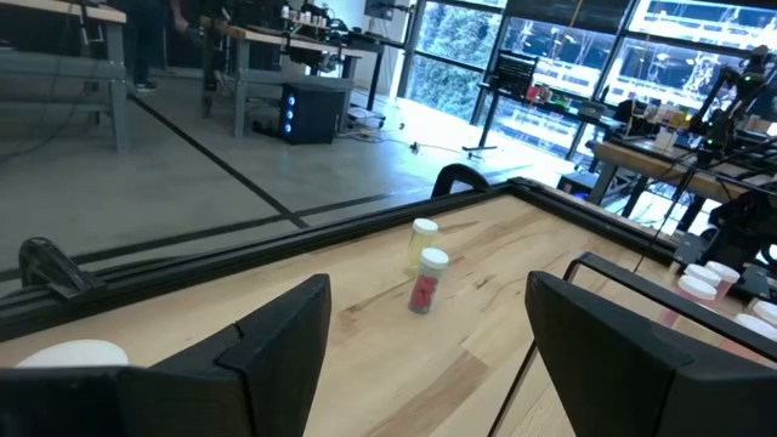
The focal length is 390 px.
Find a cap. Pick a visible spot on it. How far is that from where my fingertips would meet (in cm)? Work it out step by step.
Where the fingertips would meet: pixel (428, 290), depth ~ 11.0 cm
Cap: pixel (435, 259), depth ~ 36.9 cm
Forward = object depth - fingertip depth = 36.9 - 11.0 = 25.9 cm
Right of the fingertips ~ 3.0 cm
Down from the fingertips ~ 1.6 cm
Distance = sqrt(forward**2 + right**2 + down**2) = sqrt(25.9**2 + 3.0**2 + 1.6**2) = 26.1 cm
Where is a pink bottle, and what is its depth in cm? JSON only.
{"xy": [695, 289], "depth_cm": 39.0}
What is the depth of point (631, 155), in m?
1.48
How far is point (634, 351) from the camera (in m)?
0.06
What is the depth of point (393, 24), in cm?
445.9
